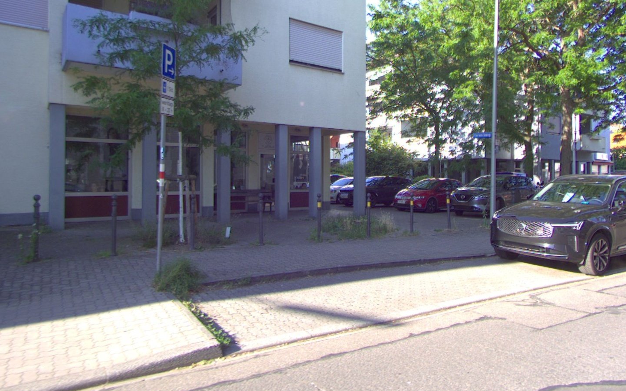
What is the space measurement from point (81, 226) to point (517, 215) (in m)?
10.2

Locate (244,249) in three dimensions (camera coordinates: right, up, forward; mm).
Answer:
(-1418, -1053, 8862)

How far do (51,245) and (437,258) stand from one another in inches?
309

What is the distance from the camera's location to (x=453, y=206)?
16.7 m

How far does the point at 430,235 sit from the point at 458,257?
229 cm

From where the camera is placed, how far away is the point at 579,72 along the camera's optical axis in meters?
13.8

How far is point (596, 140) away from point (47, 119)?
3934 cm

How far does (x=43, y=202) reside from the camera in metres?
10.3

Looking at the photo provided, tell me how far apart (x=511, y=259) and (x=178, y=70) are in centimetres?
799

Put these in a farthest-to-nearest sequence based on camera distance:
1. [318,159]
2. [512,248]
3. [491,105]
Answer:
[318,159], [491,105], [512,248]

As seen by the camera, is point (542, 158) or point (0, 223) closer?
point (0, 223)

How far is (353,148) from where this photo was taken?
1509 centimetres

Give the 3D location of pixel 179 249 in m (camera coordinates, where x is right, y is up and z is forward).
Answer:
(-2.65, -1.02, 8.49)

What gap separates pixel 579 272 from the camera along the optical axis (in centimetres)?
805

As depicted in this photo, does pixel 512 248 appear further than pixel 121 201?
No

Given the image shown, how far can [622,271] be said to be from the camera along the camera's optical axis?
802cm

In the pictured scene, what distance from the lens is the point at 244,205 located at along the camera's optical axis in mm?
14851

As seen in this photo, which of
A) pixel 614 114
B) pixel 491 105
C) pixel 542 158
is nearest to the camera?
pixel 491 105

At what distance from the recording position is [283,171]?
15.5 metres

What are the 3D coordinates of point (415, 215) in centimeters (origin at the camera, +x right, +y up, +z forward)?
(377, -69, 1583)

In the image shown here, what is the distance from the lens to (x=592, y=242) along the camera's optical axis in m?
7.84

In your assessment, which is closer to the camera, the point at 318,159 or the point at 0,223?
the point at 0,223

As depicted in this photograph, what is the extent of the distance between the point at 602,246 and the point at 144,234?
8.88 m
